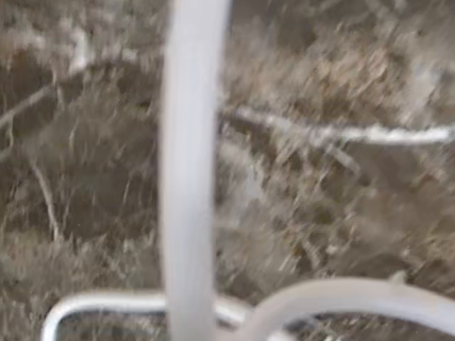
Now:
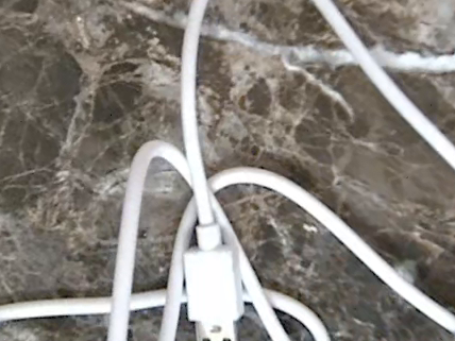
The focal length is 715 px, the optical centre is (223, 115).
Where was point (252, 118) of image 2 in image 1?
[291, 175]
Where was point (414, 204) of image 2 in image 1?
[402, 232]
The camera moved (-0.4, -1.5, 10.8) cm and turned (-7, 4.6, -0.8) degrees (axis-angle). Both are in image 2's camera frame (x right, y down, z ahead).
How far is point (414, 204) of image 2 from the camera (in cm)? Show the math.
Match in image 1: (402, 232)
Lens distortion: small, but non-square pixels can throw off triangulation
Depth ≈ 21.1 cm
